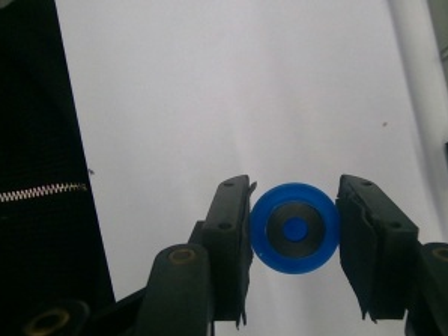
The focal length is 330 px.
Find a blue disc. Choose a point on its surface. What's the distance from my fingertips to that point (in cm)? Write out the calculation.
Where the fingertips would meet: pixel (291, 199), depth ≈ 11.2 cm
Blue disc: pixel (289, 198), depth ≈ 8.8 cm
Forward = object depth - fingertip depth = 8.8 - 11.2 = -2.4 cm
Right of the fingertips ≈ -0.2 cm
Down from the fingertips ≈ -0.2 cm
Distance = √(forward² + right² + down²) = √((-2.4)² + (-0.2)² + (-0.2)²) = 2.4 cm
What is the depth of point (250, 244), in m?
0.088
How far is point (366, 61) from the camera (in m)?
0.177
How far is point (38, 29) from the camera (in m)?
0.191
